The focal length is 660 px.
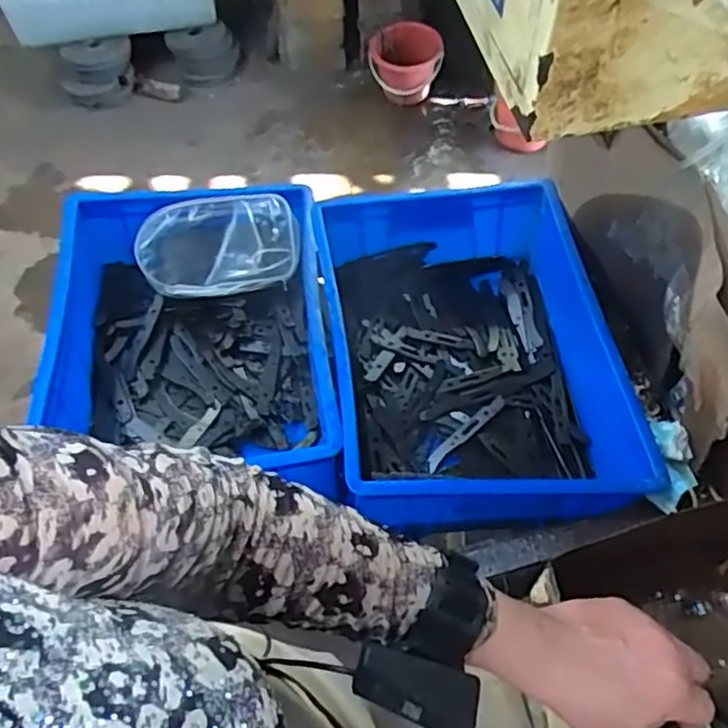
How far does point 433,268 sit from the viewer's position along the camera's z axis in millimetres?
899

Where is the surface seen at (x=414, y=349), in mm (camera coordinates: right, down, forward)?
(63, -18, 823)

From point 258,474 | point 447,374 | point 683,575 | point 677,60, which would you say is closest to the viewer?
point 258,474

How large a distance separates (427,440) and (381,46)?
1.642 meters

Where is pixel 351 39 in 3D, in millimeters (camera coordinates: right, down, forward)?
(-40, -989, 2019)

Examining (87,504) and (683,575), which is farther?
(683,575)

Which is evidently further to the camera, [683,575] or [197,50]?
[197,50]

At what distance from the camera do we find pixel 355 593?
38.3 cm

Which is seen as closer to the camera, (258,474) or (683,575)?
(258,474)

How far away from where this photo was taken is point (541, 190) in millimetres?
816

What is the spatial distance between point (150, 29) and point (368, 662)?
2.205 m

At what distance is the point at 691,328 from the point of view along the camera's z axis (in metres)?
0.542

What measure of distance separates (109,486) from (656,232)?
1.771 feet

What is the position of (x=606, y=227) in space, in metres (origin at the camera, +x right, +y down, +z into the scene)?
(0.262, -0.147, 0.715)

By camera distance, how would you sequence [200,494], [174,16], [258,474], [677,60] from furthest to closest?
[174,16] > [677,60] > [258,474] > [200,494]

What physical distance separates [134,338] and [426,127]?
1.530 meters

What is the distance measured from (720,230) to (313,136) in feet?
5.260

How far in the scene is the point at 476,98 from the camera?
204.6 centimetres

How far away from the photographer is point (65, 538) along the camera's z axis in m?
0.277

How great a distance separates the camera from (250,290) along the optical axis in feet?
2.758

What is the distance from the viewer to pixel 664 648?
413 millimetres

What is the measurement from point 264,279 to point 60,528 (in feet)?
1.906

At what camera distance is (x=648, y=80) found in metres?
0.449
